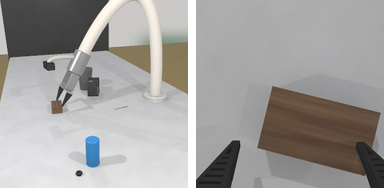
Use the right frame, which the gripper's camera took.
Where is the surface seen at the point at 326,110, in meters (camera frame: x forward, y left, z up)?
(0.134, -0.022, -0.010)

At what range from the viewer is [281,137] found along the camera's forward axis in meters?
0.134

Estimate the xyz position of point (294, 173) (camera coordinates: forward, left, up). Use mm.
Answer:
(158, -3, -55)

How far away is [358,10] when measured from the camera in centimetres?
15.9

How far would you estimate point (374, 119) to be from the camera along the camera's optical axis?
133mm

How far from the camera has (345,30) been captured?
159mm

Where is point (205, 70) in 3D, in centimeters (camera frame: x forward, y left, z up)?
(16.0, 6.0, 1.7)

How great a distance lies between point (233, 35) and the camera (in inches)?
6.29

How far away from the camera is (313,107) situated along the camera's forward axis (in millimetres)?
134

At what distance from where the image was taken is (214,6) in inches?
6.30

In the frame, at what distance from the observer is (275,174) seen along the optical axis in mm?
158

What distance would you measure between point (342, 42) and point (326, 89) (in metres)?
0.035

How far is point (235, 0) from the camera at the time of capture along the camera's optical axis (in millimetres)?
160
